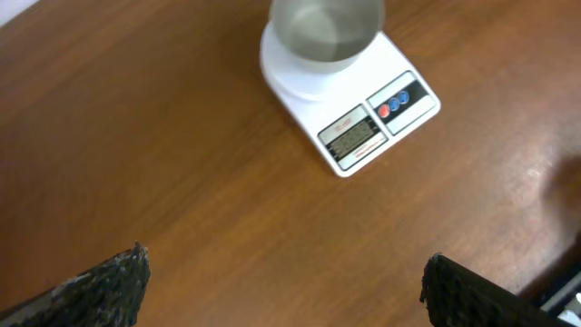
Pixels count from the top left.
* **the scale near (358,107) camera distance:** 35.4 centimetres
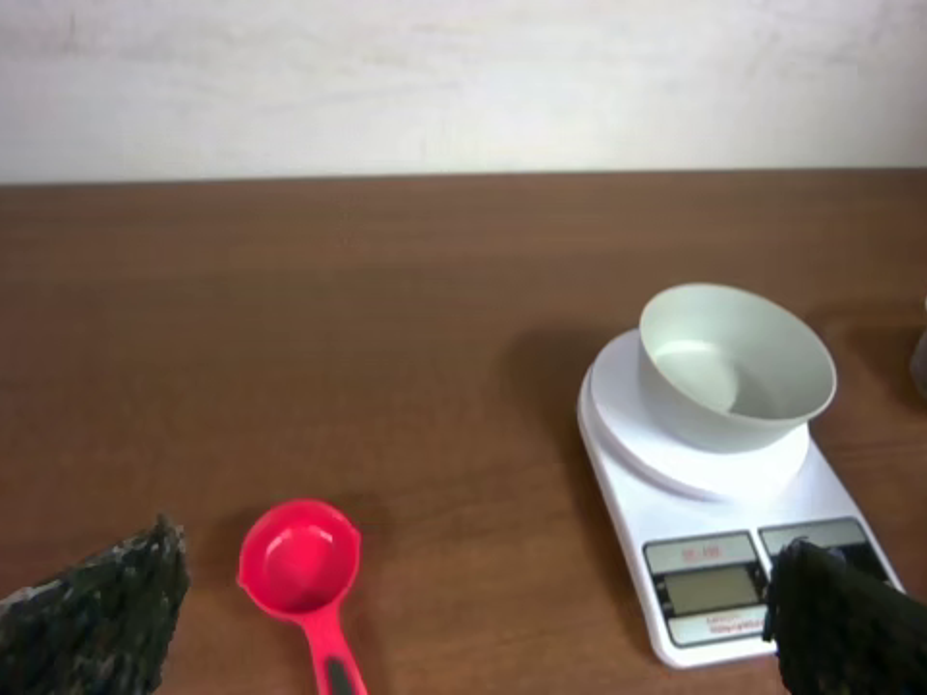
* **the bowl near (738,365) camera distance:** 43.1 centimetres
